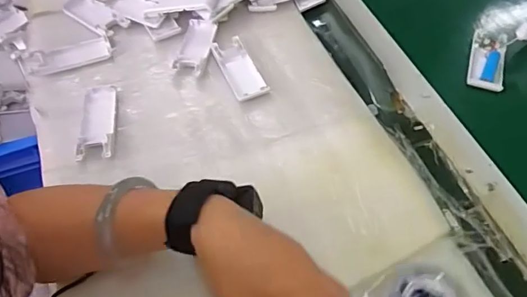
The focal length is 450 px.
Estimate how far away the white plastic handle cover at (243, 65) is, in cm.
55.0
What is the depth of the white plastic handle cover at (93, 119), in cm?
50.4
